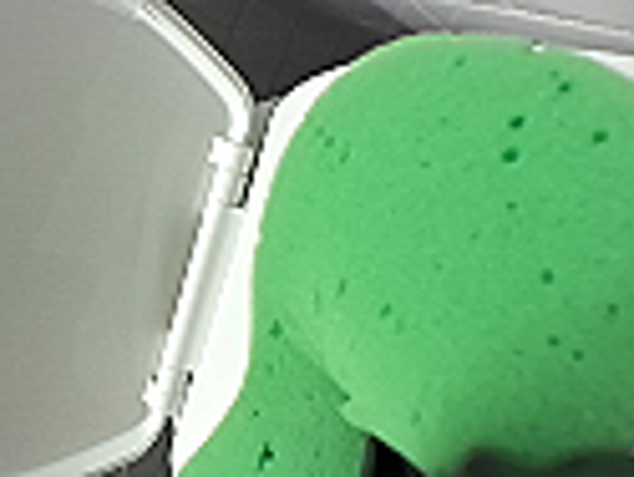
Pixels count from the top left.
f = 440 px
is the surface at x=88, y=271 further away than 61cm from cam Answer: no
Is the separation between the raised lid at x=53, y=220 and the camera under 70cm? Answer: yes
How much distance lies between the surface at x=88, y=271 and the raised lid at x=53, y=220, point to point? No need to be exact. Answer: Roughly 4cm.
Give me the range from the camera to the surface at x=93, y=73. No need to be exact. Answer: Its depth is about 27cm.
